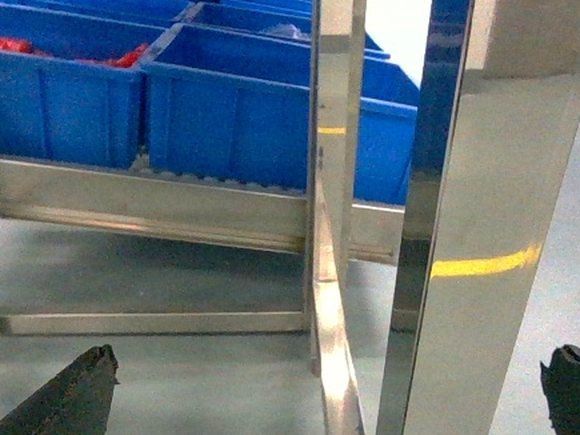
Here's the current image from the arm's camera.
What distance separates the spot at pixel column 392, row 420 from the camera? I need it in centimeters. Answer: 23.4
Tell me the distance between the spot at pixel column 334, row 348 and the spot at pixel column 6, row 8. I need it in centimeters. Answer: 91.6
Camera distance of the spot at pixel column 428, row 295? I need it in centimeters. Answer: 19.3
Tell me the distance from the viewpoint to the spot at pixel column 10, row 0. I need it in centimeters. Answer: 118.4
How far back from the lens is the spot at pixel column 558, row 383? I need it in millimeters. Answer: 96
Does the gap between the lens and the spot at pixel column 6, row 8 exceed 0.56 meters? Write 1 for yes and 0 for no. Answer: 1
